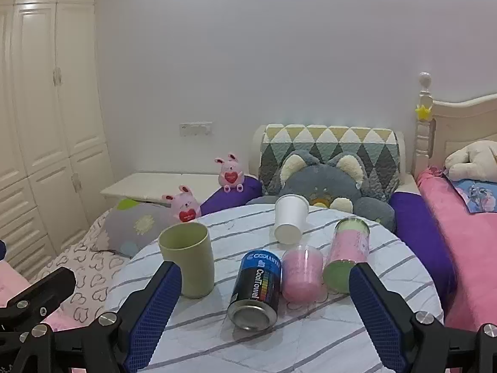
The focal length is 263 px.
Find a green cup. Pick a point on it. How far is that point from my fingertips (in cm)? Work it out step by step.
Where the fingertips would meet: pixel (266, 270), depth ≈ 12.9 cm
Green cup: pixel (187, 259), depth ≈ 34.7 cm
Forward = object depth − fingertip depth = 34.7 − 12.9 = 21.8 cm
Right of the fingertips ≈ -10.8 cm
Down from the fingertips ≈ 5.0 cm
Total distance = √(forward² + right² + down²) = √(21.8² + (-10.8)² + 5.0²) = 24.8 cm
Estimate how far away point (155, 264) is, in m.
0.456
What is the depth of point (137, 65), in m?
1.495
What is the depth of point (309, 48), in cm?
115.0
